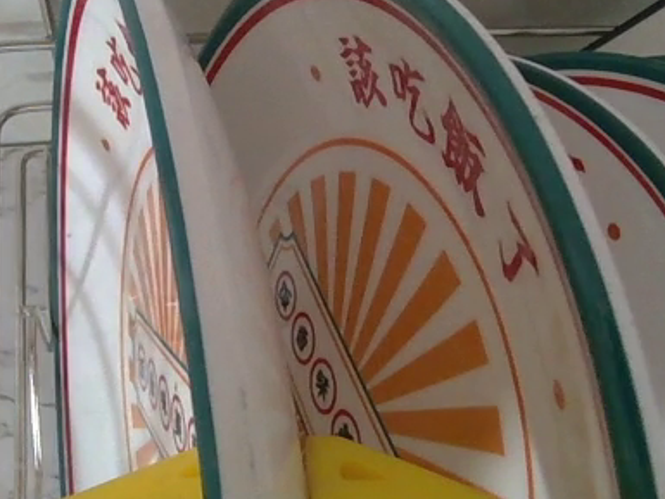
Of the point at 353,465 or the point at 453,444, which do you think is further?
the point at 453,444

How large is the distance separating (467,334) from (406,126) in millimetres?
34

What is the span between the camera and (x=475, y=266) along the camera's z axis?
101 mm

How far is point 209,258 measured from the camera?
0.06 m

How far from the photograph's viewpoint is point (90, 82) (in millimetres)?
141

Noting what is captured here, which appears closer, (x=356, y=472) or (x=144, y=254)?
(x=356, y=472)

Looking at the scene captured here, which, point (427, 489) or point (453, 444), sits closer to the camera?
point (427, 489)

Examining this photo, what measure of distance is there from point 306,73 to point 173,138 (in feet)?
0.26

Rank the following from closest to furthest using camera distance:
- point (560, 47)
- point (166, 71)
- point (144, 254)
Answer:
point (166, 71), point (144, 254), point (560, 47)

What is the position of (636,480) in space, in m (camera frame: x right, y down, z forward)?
(0.028, 0.021, 0.067)

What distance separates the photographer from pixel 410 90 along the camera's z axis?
0.352 feet

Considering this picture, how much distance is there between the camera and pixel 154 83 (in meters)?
0.07

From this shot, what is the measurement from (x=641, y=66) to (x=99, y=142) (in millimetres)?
124

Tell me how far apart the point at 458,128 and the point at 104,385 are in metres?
0.12

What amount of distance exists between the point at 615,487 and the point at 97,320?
13.8 cm

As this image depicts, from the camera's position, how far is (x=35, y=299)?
25.6 centimetres

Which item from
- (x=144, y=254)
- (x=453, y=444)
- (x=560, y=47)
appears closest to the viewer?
(x=453, y=444)

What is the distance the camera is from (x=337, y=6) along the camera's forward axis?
11.9 cm

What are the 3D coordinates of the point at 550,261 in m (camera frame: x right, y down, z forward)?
(0.024, 0.001, 0.077)

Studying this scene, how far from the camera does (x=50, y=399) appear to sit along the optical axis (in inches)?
9.65

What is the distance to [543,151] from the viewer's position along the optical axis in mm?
74

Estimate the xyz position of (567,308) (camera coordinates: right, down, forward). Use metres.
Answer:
(0.025, 0.006, 0.075)

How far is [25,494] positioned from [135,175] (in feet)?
0.47
